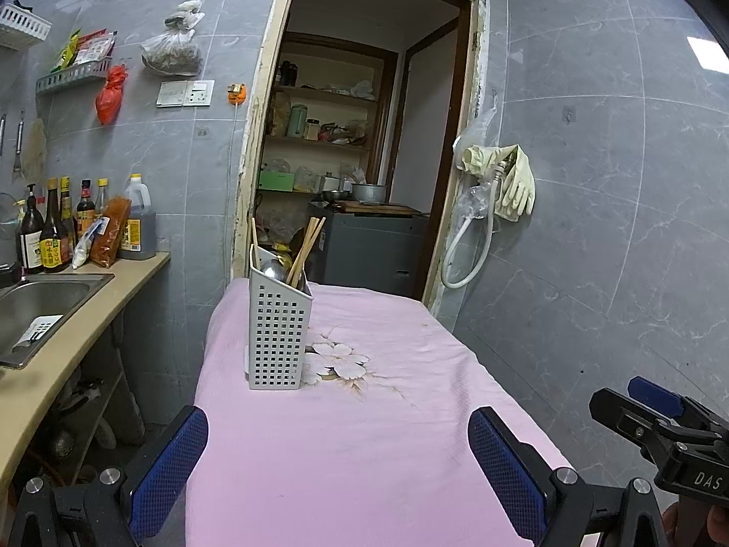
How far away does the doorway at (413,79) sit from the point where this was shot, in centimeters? Roughly 155.1 centimeters.
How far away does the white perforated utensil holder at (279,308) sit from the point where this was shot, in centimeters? Roughly 35.8 centimeters.
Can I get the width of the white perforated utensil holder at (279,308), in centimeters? Roughly 7.0 centimeters.
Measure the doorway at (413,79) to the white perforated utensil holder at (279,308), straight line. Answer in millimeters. Roughly 2017 millimeters.
